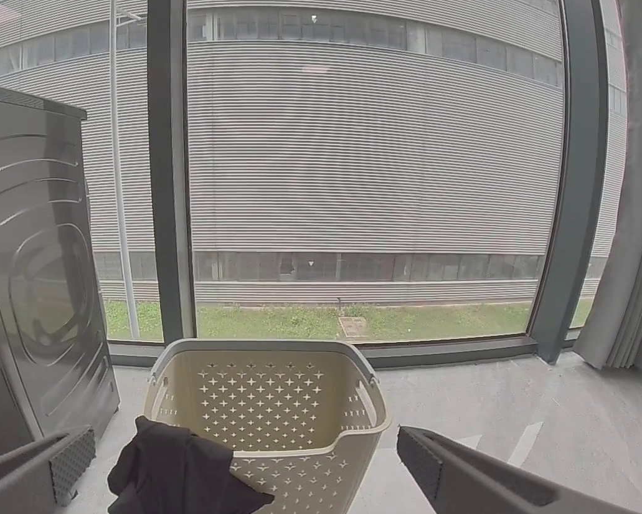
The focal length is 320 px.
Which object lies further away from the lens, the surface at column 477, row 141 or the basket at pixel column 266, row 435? Of the surface at column 477, row 141 and the basket at pixel column 266, row 435, the one farther from the camera is the surface at column 477, row 141.
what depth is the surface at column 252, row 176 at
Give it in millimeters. From where the picture was taken, the surface at column 252, row 176 is about 933 mm away.
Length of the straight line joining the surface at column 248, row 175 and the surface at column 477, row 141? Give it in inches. The surface at column 248, row 175 and the surface at column 477, row 141 are 30.3 in apart.
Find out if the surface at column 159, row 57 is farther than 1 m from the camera no
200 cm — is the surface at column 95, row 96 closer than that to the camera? yes
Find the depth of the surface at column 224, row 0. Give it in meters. Looking through the camera, the surface at column 224, row 0 is about 0.755 m away.
